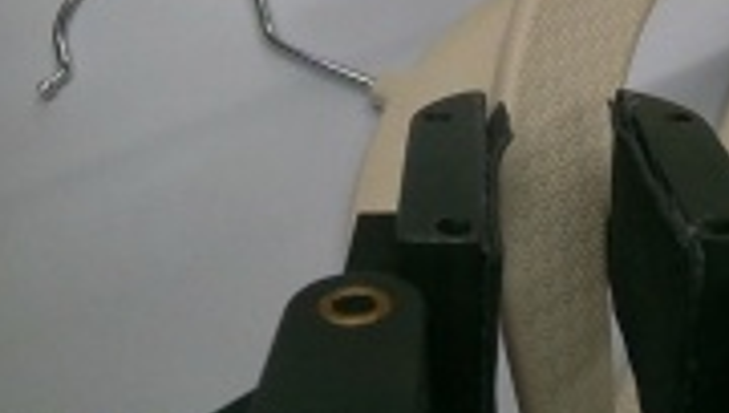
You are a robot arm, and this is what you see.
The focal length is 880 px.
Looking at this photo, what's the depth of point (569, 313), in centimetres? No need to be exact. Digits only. 9
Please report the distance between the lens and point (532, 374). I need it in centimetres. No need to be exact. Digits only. 9
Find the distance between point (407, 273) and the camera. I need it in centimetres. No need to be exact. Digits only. 8
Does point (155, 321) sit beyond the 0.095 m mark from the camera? yes
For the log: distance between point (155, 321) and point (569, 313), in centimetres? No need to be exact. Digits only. 10
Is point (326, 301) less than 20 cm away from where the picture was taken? yes
